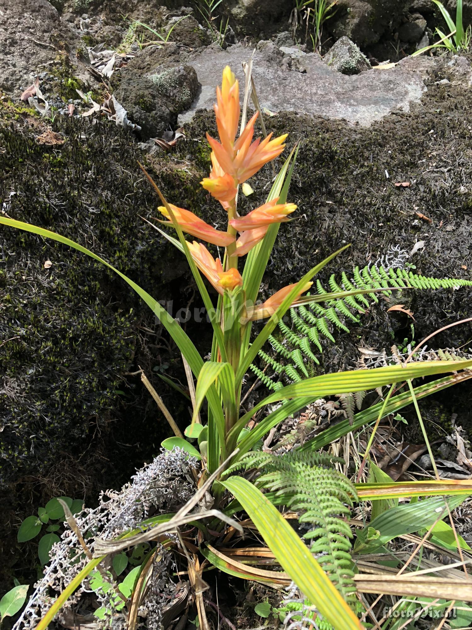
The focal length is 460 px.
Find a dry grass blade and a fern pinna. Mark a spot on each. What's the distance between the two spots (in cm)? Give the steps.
Dry grass blade: pixel (159, 531), depth: about 26.2 cm
Fern pinna: pixel (314, 504), depth: about 29.1 cm
Difference in the image plane: about 9.3 cm
Depth difference = 29.1 - 26.2 = 2.9 cm
Straight-line distance = sqrt(difference in the image plane^2 + depth difference^2) = sqrt(9.3^2 + 2.9^2) = 9.7 cm
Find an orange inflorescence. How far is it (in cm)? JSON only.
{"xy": [225, 191], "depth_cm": 31.0}
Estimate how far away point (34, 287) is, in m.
0.441
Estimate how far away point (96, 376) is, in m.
0.452
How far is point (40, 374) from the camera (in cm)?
42.7
